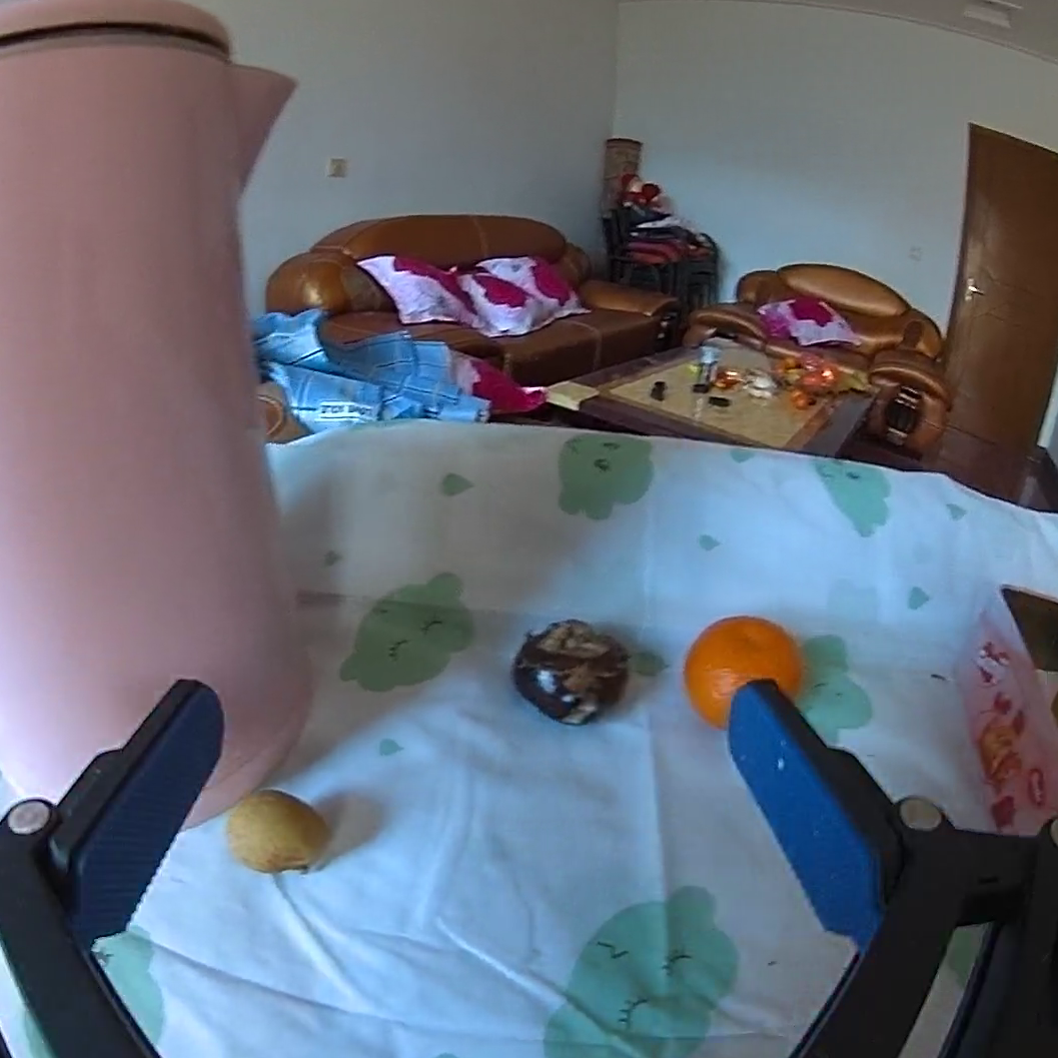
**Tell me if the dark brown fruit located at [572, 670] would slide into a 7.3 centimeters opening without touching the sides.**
yes

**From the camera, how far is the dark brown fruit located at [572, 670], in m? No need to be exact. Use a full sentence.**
Relative to the camera, the dark brown fruit located at [572, 670] sits at a depth of 0.21 meters.

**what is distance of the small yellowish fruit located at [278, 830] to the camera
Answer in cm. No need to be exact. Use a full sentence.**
From the lens, the small yellowish fruit located at [278, 830] is about 15 centimeters away.

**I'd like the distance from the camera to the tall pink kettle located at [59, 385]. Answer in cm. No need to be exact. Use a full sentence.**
The camera is separated from the tall pink kettle located at [59, 385] by 11 centimeters.

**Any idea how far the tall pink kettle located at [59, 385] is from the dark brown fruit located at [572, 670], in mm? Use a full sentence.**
The vector from the tall pink kettle located at [59, 385] to the dark brown fruit located at [572, 670] has a length of 179 millimeters.

